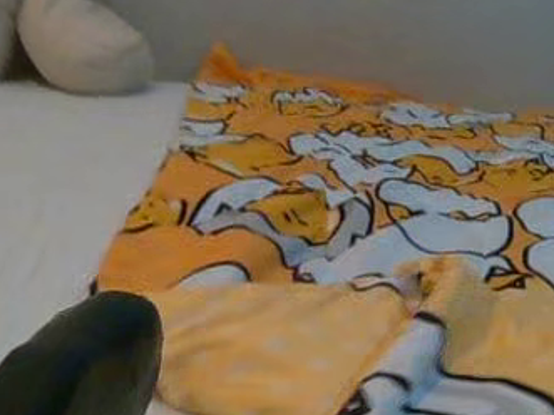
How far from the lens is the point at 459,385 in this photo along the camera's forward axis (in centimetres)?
32.7

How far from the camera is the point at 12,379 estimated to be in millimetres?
72

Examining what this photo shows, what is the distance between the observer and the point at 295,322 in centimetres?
38.2

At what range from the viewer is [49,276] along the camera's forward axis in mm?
521

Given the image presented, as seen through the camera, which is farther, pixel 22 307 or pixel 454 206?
pixel 454 206

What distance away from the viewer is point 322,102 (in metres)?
1.175

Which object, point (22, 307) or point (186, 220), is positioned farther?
point (186, 220)

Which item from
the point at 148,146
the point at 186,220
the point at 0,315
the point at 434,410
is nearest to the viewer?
the point at 434,410

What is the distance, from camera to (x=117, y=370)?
8.4 cm

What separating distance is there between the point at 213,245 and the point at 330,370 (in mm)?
223

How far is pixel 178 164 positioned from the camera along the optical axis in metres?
0.770

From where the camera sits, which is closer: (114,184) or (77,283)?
(77,283)

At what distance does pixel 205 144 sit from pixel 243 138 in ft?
0.233

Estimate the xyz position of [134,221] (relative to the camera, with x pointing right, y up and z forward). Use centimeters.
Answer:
(-12.3, -1.4, 60.6)

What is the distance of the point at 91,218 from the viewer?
0.635 metres

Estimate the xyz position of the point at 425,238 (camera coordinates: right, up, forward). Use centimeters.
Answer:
(13.5, -2.9, 61.3)

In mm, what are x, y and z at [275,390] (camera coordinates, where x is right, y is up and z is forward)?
(-1, -92, 337)

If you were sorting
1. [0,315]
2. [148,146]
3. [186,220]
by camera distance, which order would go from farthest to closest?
[148,146], [186,220], [0,315]

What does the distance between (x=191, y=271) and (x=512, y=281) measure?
0.832 ft

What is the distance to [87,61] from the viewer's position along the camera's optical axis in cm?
113.2

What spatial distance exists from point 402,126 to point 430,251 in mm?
532

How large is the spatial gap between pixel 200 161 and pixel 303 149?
0.537 feet

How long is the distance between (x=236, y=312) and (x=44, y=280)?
0.194 m
